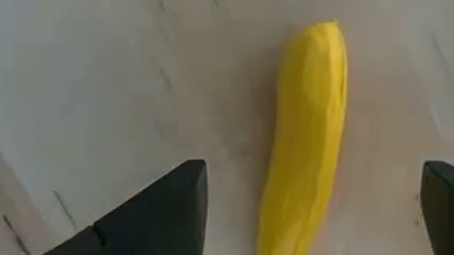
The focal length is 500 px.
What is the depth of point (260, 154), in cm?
11.8
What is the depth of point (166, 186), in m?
0.09
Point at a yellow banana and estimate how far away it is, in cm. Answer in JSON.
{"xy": [311, 76], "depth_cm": 10.4}
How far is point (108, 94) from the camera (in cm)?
11.2
